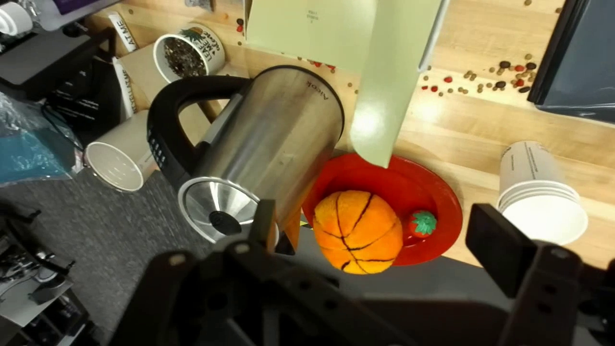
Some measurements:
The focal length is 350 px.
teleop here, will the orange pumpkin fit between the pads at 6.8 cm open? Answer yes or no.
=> No.
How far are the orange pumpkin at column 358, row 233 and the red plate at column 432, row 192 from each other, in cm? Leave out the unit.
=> 12.7
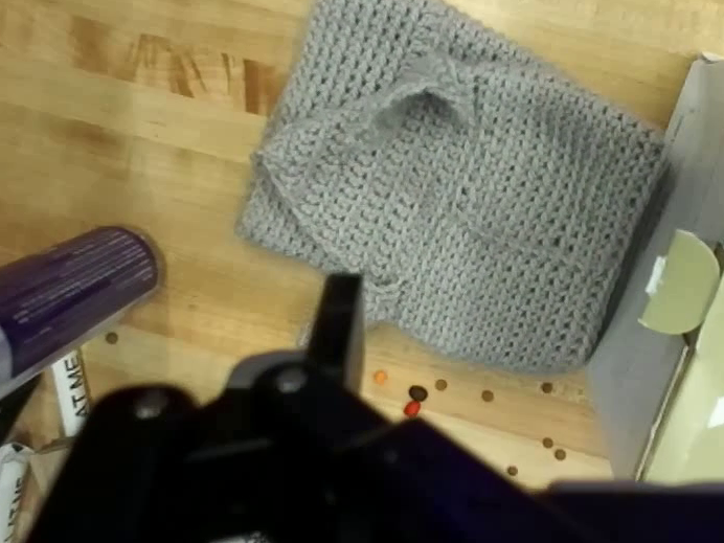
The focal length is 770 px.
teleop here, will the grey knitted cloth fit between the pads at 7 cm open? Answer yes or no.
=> No.
